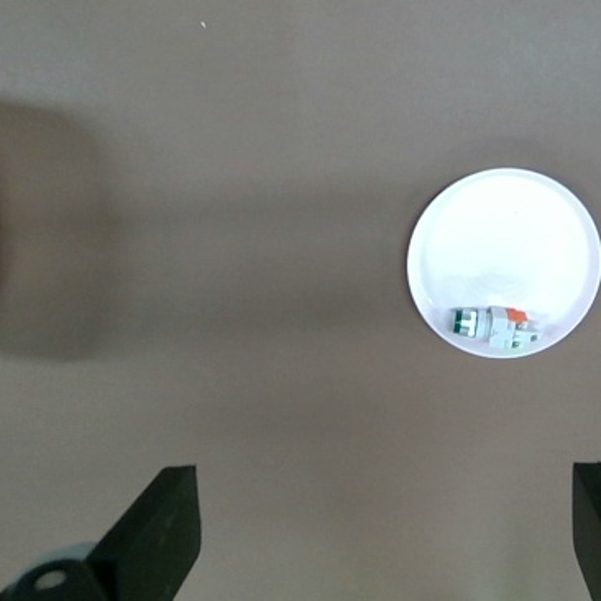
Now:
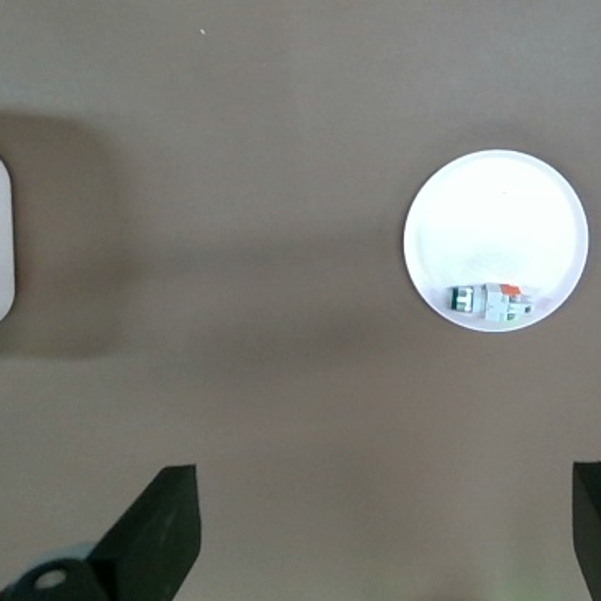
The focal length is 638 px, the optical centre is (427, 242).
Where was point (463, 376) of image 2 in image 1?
[462, 400]
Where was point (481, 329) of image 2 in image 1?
[484, 354]
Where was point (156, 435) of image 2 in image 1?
[138, 444]
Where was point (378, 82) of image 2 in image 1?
[389, 88]
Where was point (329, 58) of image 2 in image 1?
[337, 59]
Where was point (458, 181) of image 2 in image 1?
[469, 198]
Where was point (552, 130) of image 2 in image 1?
[571, 149]
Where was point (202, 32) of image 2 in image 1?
[203, 24]
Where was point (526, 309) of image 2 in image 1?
[532, 337]
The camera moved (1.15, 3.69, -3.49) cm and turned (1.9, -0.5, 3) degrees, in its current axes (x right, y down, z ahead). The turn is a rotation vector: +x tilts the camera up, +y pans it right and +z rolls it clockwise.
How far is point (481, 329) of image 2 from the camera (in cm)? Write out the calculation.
Same point in image 1: (484, 354)
Lens distortion: small
Without the rotation = (484, 354) rotated by (-1.9, 0.5, -3) degrees = (496, 373)
Disparity in y = 373 - 329 = 44 px
Pixels from centre = 373 - 242 = 131 px
Depth = (focal length * move down - pixels from centre * move ahead) / disparity = (638 * 3.69 - 131 * (-3.49)) / 44 = (2354.22 - (-457.19)) / 44 = 2811.41 / 44 = 63.9 cm
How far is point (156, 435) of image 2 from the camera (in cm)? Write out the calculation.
Same point in image 1: (138, 444)
Lens distortion: small
Without the rotation = (138, 444) rotated by (-1.9, 0.5, -3) degrees = (153, 482)
Disparity in y = 482 - 435 = 47 px
Pixels from centre = 482 - 242 = 240 px
Depth = (focal length * move down - pixels from centre * move ahead) / disparity = (638 * 3.69 - 240 * (-3.49)) / 47 = (2354.22 - (-837.6)) / 47 = 3191.82 / 47 = 67.9 cm
